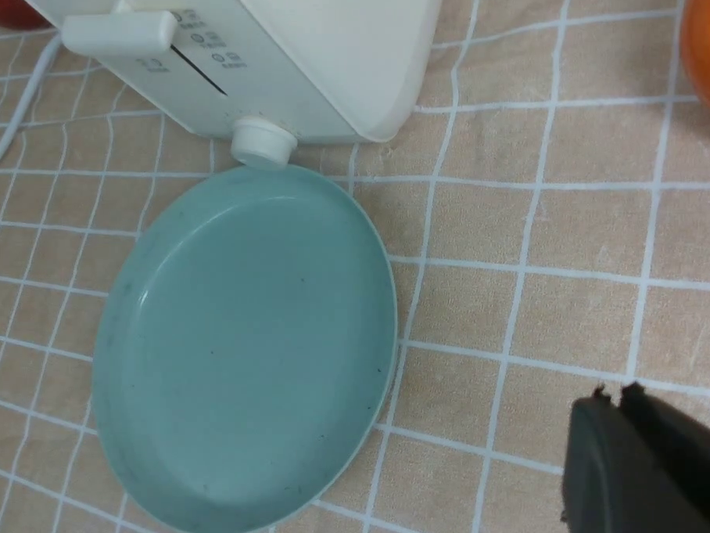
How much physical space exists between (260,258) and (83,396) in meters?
0.14

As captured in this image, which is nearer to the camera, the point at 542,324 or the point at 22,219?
the point at 542,324

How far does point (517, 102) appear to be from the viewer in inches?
13.04

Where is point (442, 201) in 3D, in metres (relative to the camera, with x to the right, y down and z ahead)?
(0.041, -0.030, 0.333)

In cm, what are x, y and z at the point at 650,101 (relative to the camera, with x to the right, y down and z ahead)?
(12.3, -6.8, 30.0)

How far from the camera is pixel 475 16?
357 millimetres

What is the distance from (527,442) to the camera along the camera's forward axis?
0.28m

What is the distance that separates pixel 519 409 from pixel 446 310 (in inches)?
2.15

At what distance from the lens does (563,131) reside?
0.32m

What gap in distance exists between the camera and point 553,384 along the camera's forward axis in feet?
0.94

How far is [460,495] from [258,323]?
0.443 ft

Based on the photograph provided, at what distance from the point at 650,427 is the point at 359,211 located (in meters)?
0.24

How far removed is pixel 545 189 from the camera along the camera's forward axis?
1.024 ft

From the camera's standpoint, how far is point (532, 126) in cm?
32.5

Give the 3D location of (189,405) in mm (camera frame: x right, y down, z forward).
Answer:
(-88, 73, 373)

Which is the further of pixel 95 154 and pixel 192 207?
pixel 95 154

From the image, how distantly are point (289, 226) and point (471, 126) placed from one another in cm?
10.4

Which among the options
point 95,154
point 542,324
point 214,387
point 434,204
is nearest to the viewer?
point 542,324

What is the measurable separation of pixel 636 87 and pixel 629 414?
238 mm

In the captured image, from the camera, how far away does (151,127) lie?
452 millimetres

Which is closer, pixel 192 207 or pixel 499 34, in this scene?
pixel 499 34

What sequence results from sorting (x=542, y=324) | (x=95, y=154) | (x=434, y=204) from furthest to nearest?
(x=95, y=154) → (x=434, y=204) → (x=542, y=324)

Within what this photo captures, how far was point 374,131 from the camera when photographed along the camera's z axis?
0.32 m
